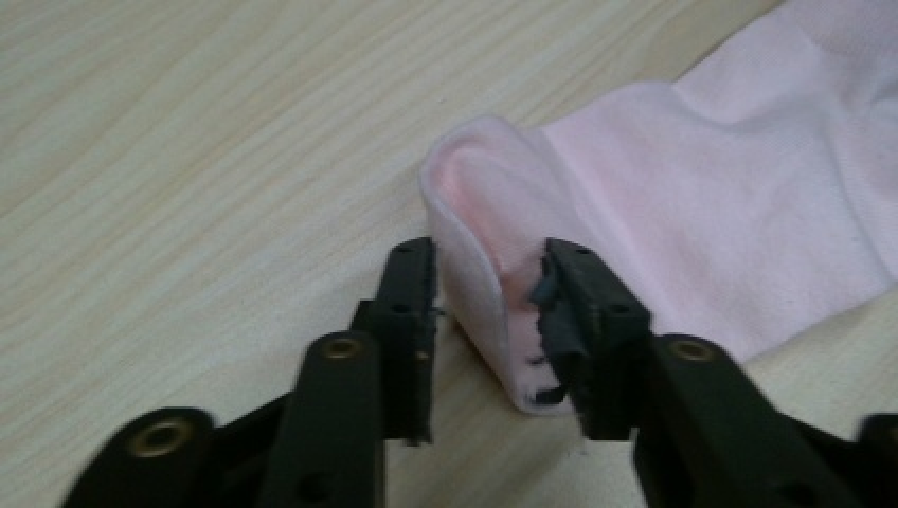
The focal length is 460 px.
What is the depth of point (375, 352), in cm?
6.9
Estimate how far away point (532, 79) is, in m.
0.144
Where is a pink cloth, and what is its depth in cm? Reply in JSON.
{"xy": [714, 174], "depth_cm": 11.1}
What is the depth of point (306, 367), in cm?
6.6
